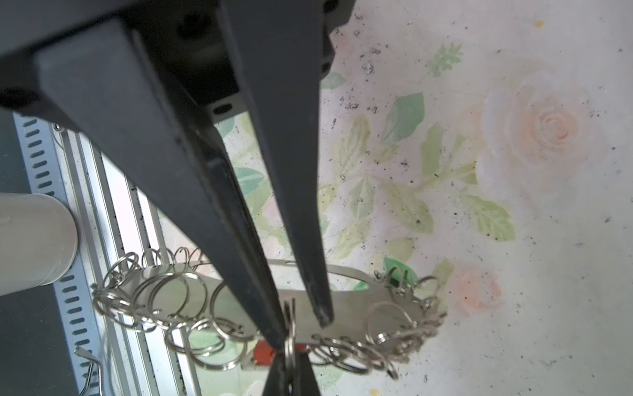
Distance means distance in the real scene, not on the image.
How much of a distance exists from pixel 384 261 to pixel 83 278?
1.027 ft

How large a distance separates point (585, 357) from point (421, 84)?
0.269 m

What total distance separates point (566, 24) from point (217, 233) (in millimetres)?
355

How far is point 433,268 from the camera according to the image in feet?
0.883

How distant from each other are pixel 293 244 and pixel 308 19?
4.6 cm

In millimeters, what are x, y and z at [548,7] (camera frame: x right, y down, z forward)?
(204, -158, 276)

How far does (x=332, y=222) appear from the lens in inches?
10.67

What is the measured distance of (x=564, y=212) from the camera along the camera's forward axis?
0.885 ft

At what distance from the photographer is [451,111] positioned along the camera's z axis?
0.273 metres

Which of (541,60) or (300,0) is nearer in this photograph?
(300,0)

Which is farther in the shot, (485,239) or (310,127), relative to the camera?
(485,239)

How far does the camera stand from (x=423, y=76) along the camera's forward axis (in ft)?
0.901

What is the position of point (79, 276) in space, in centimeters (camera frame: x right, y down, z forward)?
(-25.4, 7.8, 27.2)

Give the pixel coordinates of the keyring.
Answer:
(352, 302)

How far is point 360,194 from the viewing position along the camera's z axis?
272mm

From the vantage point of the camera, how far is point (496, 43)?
0.903 ft

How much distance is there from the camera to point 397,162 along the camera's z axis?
0.272 meters

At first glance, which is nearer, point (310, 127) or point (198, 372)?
point (310, 127)
